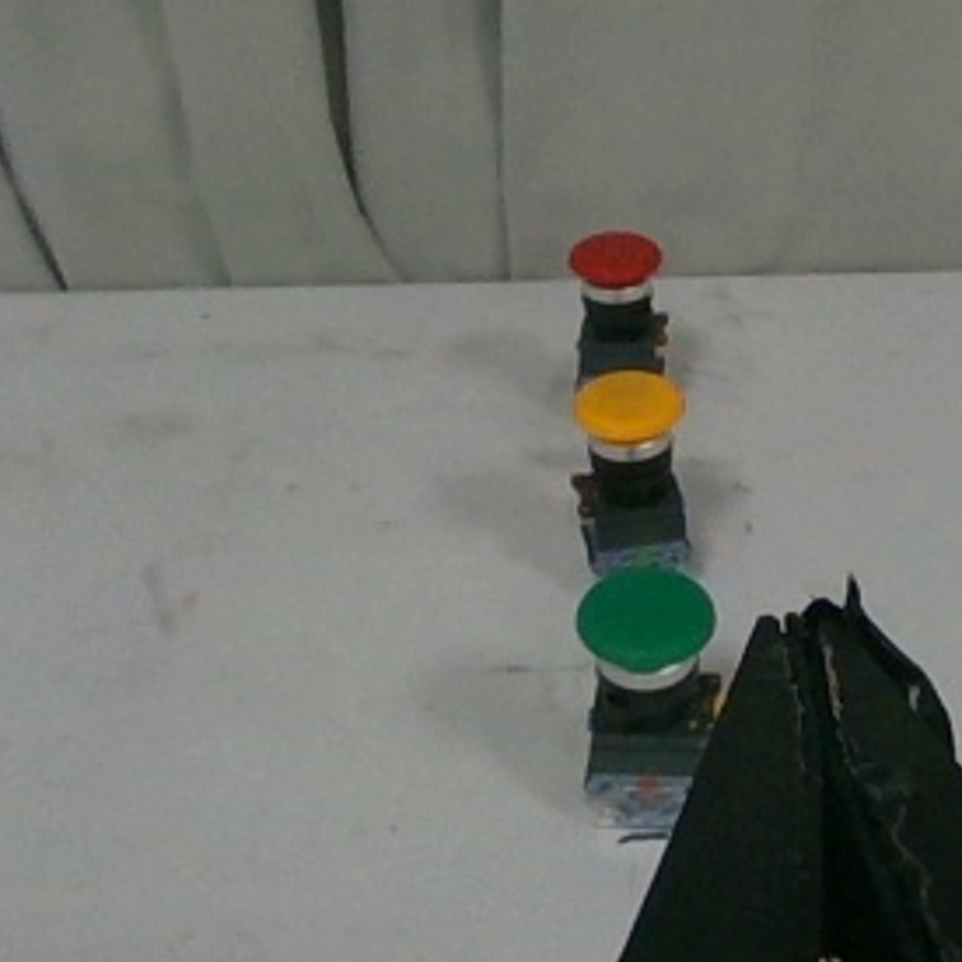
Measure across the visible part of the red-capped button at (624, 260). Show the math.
Actual size ≈ 3.7 cm
Opposite edges: (568, 260), (659, 260)
Size in the image = 659 - 568 = 91 px
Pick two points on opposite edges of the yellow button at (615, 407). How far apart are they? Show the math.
Actual size ≈ 3.7 cm
Opposite edges: (575, 407), (683, 407)
Size in the image = 683 - 575 = 108 px
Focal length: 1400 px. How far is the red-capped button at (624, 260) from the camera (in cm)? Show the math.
Depth = focal length · actual size / size in the image = 1400 · 3.7 / 91 = 56.9 cm
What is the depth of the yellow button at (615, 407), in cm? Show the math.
Depth = focal length · actual size / size in the image = 1400 · 3.7 / 108 = 48.0 cm
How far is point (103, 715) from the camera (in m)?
0.465
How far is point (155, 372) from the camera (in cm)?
64.8
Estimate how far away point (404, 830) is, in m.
0.419
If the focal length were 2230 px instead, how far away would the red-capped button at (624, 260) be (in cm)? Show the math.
Depth = focal length · actual size / size in the image = 2230 · 3.7 / 91 = 90.7 cm
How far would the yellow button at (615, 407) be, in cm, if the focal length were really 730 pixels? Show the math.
Depth = focal length · actual size / size in the image = 730 · 3.7 / 108 = 25.0 cm
